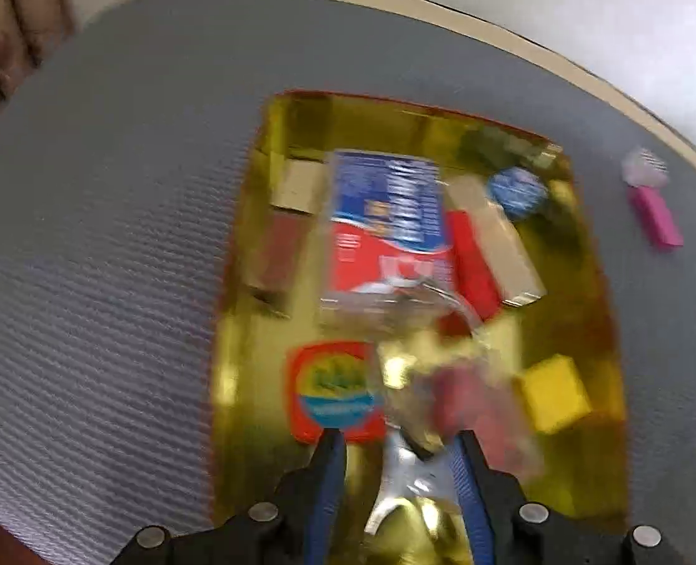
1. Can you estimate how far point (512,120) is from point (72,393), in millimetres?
around 380 mm
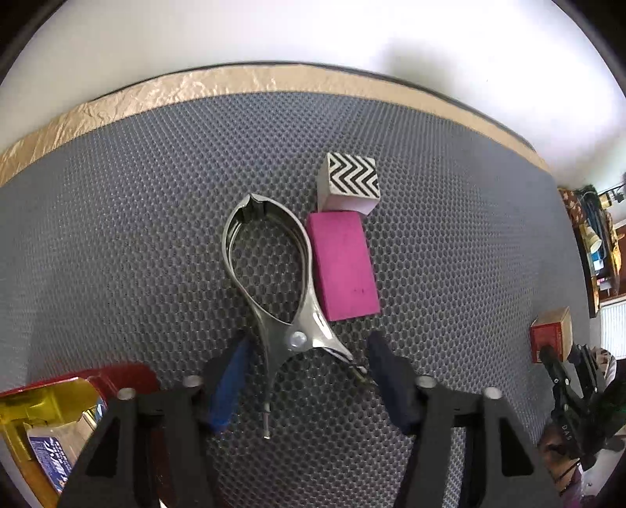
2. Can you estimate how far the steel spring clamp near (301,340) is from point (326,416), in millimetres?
around 54 mm
